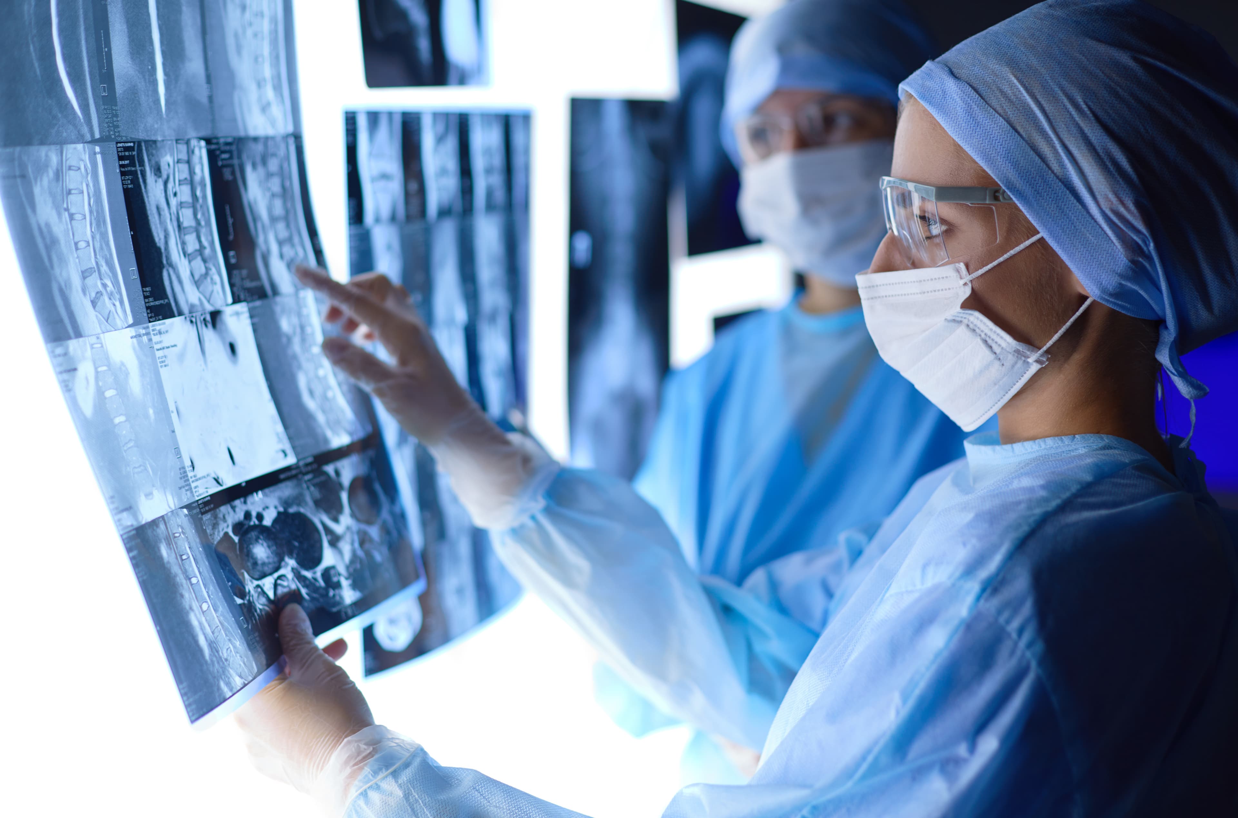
[INFO] the eyeglasses at pixel (801, 123) → the x-ray film at pixel (469, 313) length: 37.4 centimetres
[INFO] real length of the x-ray film at pixel (469, 313): 42.5 centimetres
[INFO] less depth (the eyeglasses at pixel (801, 123) vs the white surgical mask at pixel (950, 340)): The white surgical mask
[INFO] depth at the gown sleeve at pixel (670, 603): 82.3 centimetres
[INFO] distance from the latex glove at pixel (431, 397) to the white surgical mask at pixel (950, 340): 35.7 centimetres
[INFO] depth reading for the x-ray film at pixel (469, 313): 89.2 centimetres
